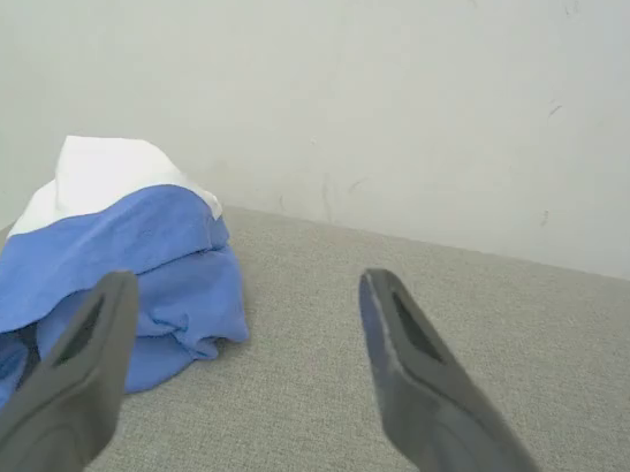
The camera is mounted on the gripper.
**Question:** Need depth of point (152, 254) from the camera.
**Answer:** 0.329 m.

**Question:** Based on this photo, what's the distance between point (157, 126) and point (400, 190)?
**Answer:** 0.322 m.

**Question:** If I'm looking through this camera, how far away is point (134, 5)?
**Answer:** 0.657 m.

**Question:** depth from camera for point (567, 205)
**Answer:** 0.691 m.

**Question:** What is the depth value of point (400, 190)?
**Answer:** 0.715 m.

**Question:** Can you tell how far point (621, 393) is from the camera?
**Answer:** 0.377 m.

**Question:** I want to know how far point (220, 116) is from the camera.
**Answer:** 0.706 m.

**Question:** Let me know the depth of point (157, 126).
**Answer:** 0.725 m.

